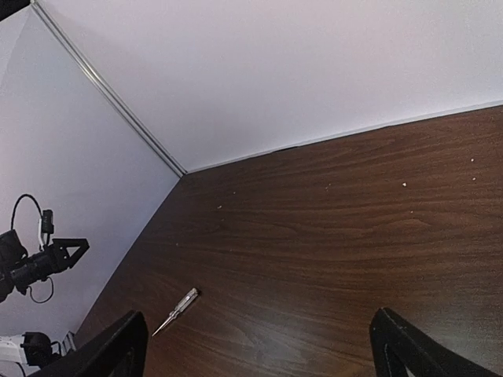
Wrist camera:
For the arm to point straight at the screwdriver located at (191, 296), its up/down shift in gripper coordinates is 26.8 centimeters down.
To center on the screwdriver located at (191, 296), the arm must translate left.
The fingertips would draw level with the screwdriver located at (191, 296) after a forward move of 26.2 centimeters.
